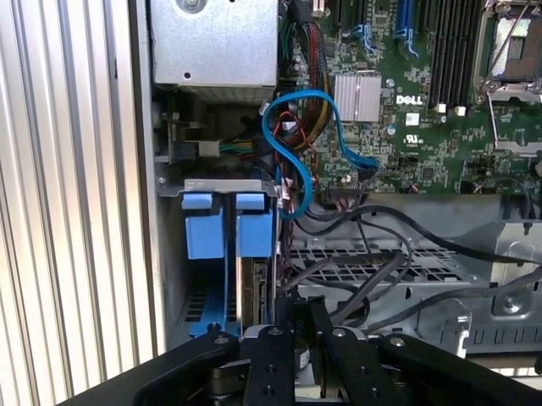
What's the distance from my viewpoint to the spot at (497, 227)?

The spot at (497, 227) sits about 0.281 metres away.

the spot at (196, 153) further than 0.36 metres from cam
Yes or no?

No

Estimate how far the spot at (267, 305) lies from the disk at (255, 233) in the physical scene.

approx 0.052 metres

The disk at (255, 233) closer than 0.1 metres to the lens? Yes or no?

No

